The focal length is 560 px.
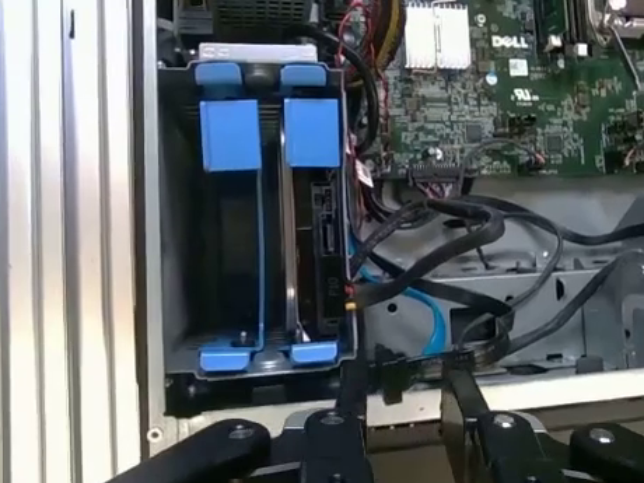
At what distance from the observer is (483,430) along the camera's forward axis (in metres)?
0.111

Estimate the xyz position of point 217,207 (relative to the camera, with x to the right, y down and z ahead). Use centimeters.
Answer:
(-6.3, -2.1, 34.6)

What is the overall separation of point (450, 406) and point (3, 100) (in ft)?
1.091

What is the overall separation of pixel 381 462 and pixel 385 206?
0.604 feet

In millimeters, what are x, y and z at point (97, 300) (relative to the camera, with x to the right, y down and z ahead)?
(-136, 35, 347)

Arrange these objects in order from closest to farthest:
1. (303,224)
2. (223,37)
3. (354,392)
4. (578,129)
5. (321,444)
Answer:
(321,444) → (354,392) → (303,224) → (223,37) → (578,129)

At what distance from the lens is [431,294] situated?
237 mm

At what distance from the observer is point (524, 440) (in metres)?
0.106

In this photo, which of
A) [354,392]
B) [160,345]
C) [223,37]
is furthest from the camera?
[223,37]

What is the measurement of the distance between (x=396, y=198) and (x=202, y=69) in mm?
185

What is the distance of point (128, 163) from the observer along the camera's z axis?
1.169ft

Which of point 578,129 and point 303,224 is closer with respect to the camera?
point 303,224

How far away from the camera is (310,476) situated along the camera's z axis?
9.5 centimetres

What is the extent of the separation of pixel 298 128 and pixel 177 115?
5.8cm

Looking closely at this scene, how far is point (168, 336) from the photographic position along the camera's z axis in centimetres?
19.8

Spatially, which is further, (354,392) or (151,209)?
(151,209)

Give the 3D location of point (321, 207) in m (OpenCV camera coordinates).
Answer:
(0.000, -0.013, 0.212)

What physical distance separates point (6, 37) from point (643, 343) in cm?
39.2

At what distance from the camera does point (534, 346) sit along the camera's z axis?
0.896 feet

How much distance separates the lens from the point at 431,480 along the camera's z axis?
0.196m

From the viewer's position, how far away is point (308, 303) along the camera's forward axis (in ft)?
0.692

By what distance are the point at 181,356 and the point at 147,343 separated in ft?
0.056

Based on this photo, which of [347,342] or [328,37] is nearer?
[347,342]
